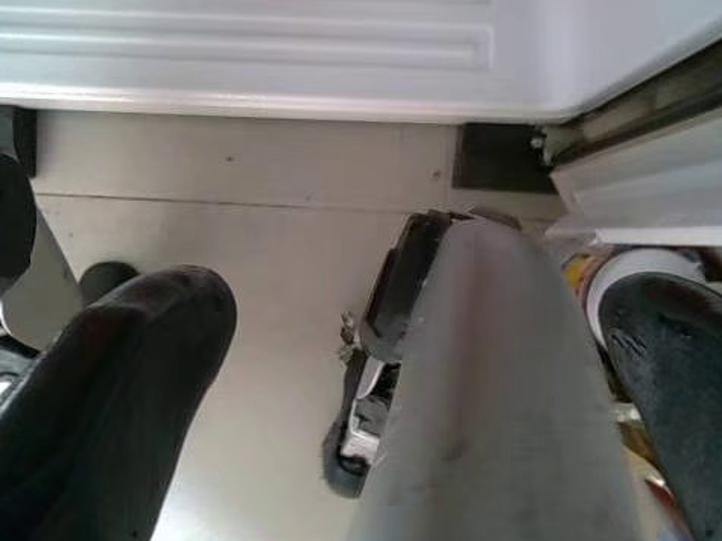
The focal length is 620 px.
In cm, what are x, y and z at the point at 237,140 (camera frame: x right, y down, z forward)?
(-11.6, -12.2, 56.8)

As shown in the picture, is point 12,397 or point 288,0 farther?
point 288,0

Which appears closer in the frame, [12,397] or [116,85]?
[12,397]

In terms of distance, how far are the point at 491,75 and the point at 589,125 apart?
8.6cm

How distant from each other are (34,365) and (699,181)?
32.5 cm

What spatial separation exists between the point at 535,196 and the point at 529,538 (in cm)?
50.5

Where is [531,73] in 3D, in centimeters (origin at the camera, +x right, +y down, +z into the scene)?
(12.8, -14.8, 45.1)

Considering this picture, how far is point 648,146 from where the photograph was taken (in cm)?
36.7

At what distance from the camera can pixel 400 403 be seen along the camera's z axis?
127 millimetres

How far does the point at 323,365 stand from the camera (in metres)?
0.594

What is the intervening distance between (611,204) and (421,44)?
0.592ft

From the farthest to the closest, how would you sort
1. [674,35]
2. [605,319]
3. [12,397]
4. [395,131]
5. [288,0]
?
[395,131], [288,0], [674,35], [605,319], [12,397]

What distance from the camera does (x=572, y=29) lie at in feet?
1.394

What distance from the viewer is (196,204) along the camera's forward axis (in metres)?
0.581

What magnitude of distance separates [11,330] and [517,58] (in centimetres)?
39.5

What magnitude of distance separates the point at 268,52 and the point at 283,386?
1.018 ft

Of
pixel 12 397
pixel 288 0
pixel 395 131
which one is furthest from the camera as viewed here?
pixel 395 131

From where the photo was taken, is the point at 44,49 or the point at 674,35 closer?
the point at 674,35

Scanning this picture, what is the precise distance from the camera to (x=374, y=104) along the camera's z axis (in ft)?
1.546

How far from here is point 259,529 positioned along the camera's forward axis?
617 millimetres

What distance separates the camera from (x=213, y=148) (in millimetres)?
570

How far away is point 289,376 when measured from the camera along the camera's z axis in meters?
0.595

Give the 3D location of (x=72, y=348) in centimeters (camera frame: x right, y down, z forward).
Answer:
(-3.3, 0.9, 7.0)
